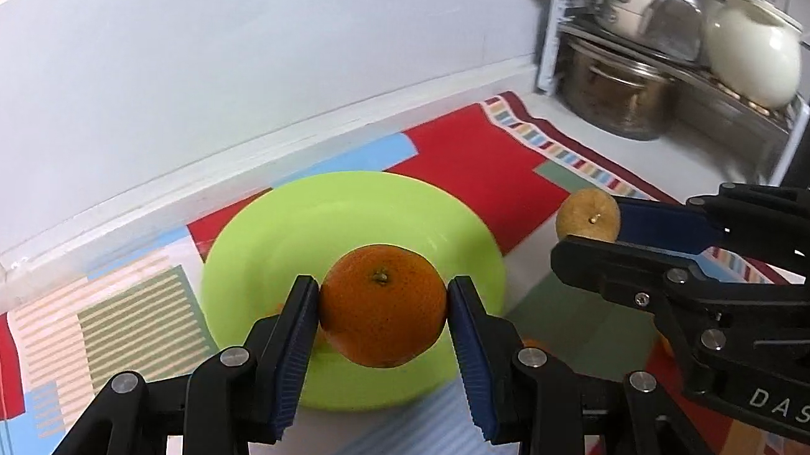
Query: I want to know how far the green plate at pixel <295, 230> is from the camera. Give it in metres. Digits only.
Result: 0.304
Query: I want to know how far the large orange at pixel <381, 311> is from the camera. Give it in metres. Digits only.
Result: 0.101
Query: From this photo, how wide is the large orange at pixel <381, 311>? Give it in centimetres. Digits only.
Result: 3.7
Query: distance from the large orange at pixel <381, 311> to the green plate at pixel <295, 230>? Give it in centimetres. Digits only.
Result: 21.5
